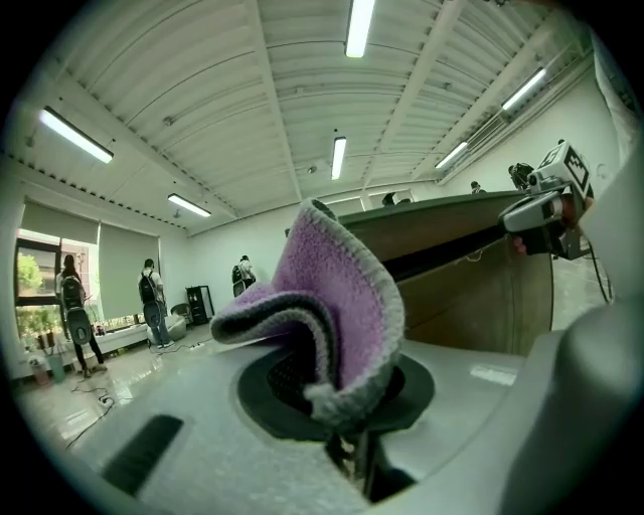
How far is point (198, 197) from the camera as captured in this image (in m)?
2.516

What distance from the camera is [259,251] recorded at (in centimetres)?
397.9

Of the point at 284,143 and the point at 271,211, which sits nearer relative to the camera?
the point at 284,143

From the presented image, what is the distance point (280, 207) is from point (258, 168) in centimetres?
159.8

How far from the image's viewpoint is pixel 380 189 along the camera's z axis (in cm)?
442.3

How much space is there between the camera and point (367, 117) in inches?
77.88

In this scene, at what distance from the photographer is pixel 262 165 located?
2568mm

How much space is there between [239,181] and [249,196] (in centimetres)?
64.9

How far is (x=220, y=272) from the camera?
3.817 metres

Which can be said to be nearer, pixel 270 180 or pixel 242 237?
pixel 270 180

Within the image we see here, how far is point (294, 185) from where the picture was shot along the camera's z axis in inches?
130.74

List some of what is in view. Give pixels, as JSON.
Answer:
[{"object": "cloth", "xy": [337, 297]}]

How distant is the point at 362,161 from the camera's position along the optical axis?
10.609 feet

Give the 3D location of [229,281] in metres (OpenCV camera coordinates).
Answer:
(-2.692, 0.796, 3.819)

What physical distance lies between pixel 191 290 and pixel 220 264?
1.096m

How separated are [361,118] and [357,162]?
126.6 cm

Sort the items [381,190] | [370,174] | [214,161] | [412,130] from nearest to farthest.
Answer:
[214,161] < [412,130] < [370,174] < [381,190]

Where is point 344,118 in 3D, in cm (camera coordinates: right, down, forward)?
(29.5, -215.0, 194.8)
